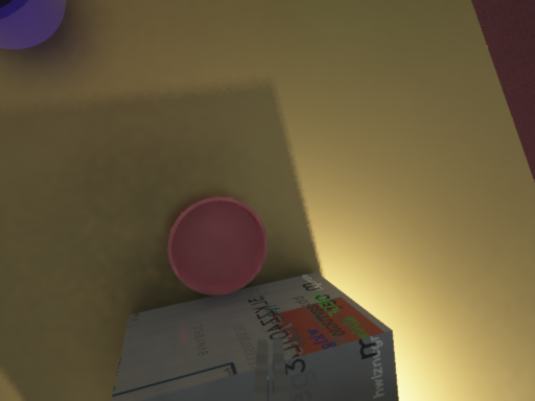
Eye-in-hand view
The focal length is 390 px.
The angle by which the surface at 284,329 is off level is 90 degrees.
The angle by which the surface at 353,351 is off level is 0 degrees.
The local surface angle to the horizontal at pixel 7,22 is 88 degrees.
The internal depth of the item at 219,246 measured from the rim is 0.010 m.
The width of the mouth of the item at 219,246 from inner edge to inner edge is 0.059 m.
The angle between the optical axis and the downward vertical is 16 degrees.
